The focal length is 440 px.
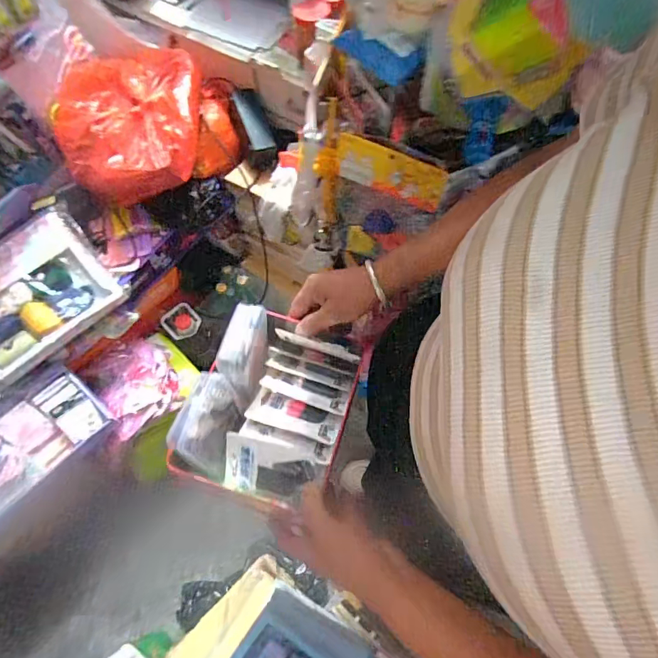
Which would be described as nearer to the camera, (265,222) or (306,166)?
(306,166)

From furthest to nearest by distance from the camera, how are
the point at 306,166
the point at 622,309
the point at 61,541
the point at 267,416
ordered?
the point at 61,541 → the point at 306,166 → the point at 267,416 → the point at 622,309

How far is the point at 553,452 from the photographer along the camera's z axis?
7.39 inches

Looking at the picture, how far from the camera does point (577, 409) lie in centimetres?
18.7

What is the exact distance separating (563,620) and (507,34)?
1.381ft

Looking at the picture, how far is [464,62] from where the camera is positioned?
40.8 centimetres

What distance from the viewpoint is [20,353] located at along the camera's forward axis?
874mm

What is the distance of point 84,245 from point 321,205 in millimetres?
570

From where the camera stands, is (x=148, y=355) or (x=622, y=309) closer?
(x=622, y=309)

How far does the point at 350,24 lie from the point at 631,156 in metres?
0.507

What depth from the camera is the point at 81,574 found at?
1.057m

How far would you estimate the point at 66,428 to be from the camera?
36.60 inches

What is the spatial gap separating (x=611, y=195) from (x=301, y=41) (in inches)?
33.62

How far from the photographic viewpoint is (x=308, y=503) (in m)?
0.412

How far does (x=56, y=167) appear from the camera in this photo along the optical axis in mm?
981

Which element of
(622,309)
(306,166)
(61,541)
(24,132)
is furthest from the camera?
(61,541)

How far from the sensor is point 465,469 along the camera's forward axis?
215 mm

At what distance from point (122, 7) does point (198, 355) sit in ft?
2.703

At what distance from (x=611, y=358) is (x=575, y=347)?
1.4 centimetres

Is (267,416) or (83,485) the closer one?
(267,416)

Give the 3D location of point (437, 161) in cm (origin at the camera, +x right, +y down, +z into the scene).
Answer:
(13.1, -20.2, 52.5)

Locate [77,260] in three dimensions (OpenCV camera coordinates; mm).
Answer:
(-552, -151, 955)

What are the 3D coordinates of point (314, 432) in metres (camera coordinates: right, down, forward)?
(-0.015, 0.108, 0.456)
